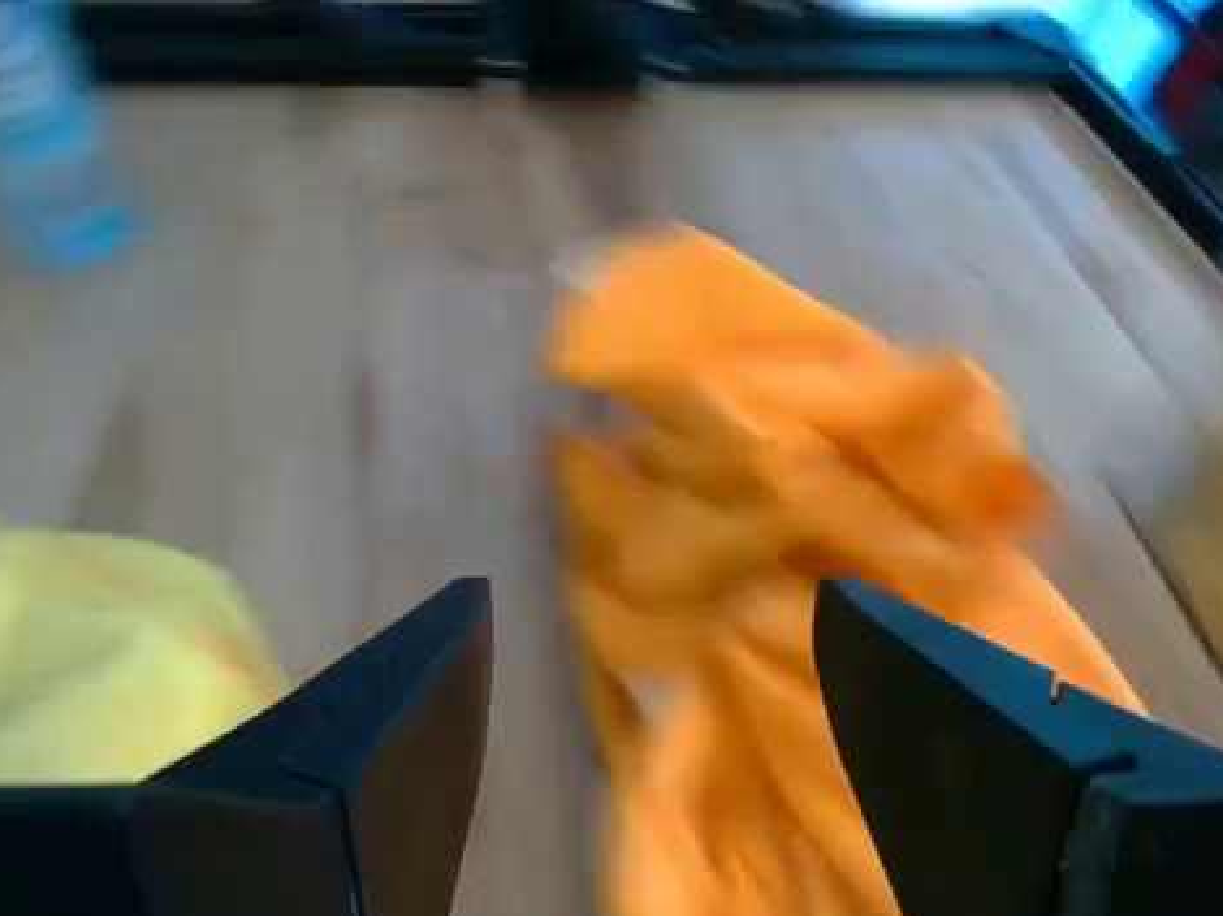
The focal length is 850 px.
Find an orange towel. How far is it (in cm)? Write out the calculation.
Pixel: (810, 461)
Opposite edges: (571, 605), (1015, 549)
Span in pixels = √((1015 − 571)² + (605 − 549)²) = 448 px
Actual span ≈ 14.0 cm
Distance from the camera = focal length × actual span / span in pixels = 850 × 14.0 / 448 = 26.6 cm
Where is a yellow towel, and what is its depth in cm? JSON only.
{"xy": [45, 659], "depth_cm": 25.0}
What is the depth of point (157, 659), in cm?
25.7
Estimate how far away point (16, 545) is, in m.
0.270
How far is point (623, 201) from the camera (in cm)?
48.2
